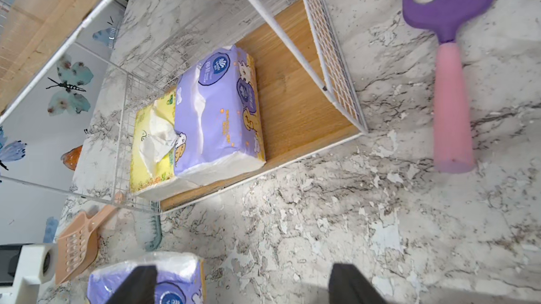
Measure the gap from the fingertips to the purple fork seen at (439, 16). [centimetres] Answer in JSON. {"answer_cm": 30}
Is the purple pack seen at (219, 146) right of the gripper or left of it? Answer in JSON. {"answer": "left"}
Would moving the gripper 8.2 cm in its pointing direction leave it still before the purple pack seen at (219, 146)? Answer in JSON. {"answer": true}
